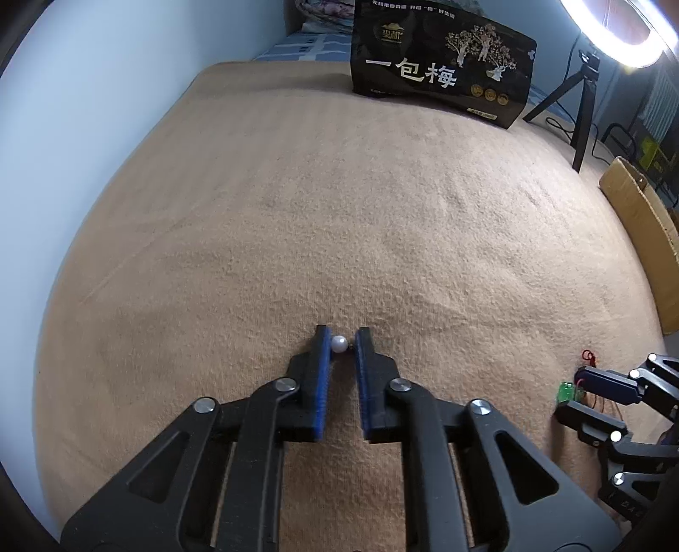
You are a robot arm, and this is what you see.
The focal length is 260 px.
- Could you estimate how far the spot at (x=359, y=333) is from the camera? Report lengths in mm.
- 115 mm.
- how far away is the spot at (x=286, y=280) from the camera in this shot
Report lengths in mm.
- 137 mm.
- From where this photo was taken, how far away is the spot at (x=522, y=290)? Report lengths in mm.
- 139 mm.
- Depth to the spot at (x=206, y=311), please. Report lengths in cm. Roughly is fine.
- 12 cm.
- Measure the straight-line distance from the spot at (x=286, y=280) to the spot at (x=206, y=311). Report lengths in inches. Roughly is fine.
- 2 in.
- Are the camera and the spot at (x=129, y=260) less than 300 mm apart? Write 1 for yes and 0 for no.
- 1
